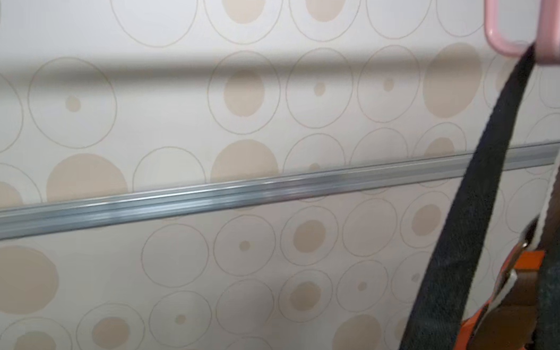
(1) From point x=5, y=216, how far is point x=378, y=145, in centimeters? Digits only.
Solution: 54.0
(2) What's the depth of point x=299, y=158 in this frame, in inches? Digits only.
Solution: 21.7
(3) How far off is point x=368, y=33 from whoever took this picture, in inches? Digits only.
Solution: 21.1
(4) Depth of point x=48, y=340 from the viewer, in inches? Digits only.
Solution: 19.0
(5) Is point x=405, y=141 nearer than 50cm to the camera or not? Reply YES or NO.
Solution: NO.
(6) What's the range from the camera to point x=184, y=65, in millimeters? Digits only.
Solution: 453
